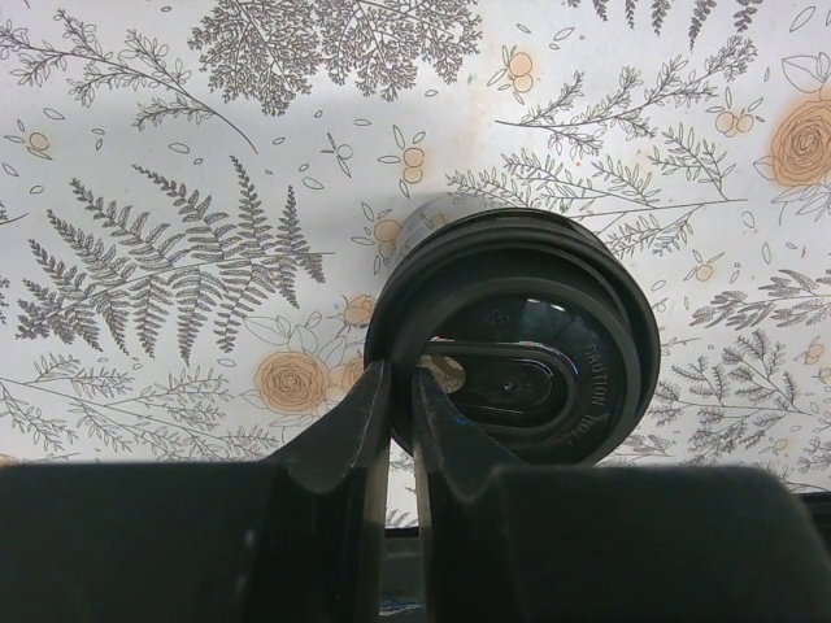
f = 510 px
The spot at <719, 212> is 0.0 cm above the table.
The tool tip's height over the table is 11.5 cm.
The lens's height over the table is 24.3 cm.
